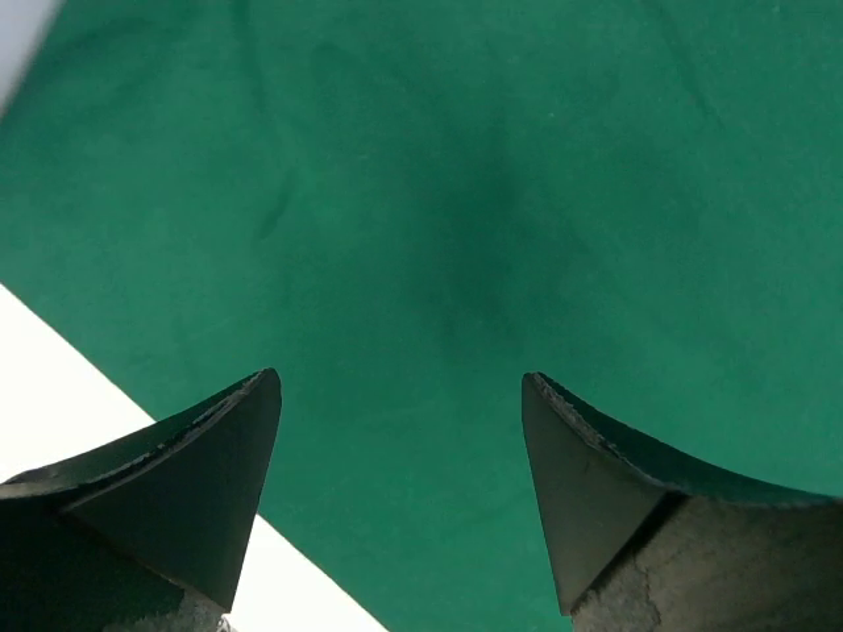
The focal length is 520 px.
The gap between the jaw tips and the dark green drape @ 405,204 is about 0.096 meters.
